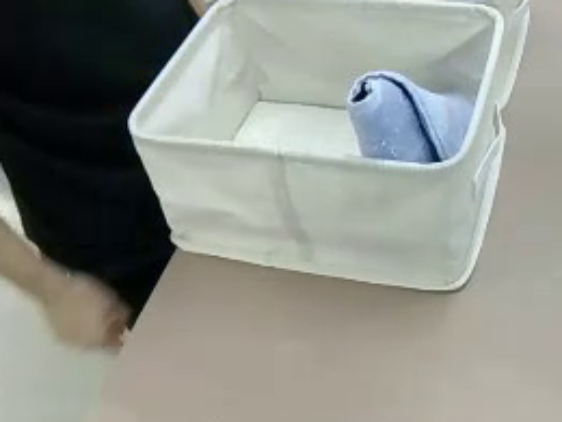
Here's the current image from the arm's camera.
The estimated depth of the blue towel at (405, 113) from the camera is 55cm.
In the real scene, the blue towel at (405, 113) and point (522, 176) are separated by 21cm, point to point.
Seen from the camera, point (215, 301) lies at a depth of 67cm.
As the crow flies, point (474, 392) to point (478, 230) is 14cm.
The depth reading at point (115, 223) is 92cm.
